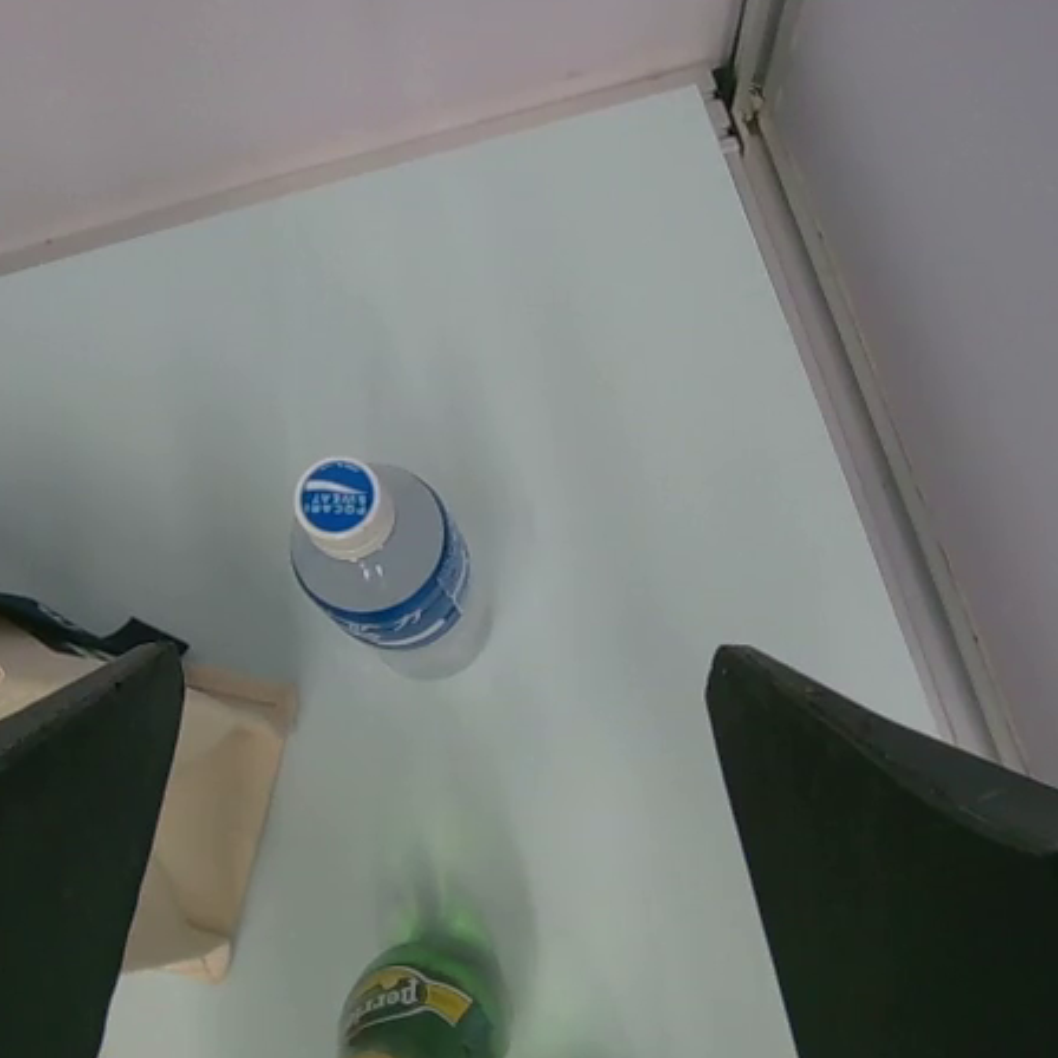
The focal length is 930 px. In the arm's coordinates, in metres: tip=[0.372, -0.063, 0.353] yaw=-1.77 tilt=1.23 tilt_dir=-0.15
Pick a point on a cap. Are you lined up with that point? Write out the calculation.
Cap: at (341, 504)
Going straight down, the gripper lands at: (539, 806)
Gap right in the picture: about -0.052 m
Gap up in the picture: about 0.082 m
Picture right, in the arm's axes = (cos(yaw), sin(yaw)) = (cos(-1.77), sin(-1.77)) = (-0.198, -0.980)
Picture up, in the arm's axes = (-sin(yaw), cos(yaw)) = (0.980, -0.198)
Move = gap right * picture right + gap up * picture up = -0.052 * (-0.198, -0.980) + 0.082 * (0.980, -0.198) = (0.091, 0.035) m
Target = tip + move = (0.372, -0.063) + (0.091, 0.035) = (0.463, -0.028) m
Length of the move = sqrt(0.091^2 + 0.035^2) = 0.097 m
Lined up (within 0.02 m)? 0.097 >= 0.02, so no
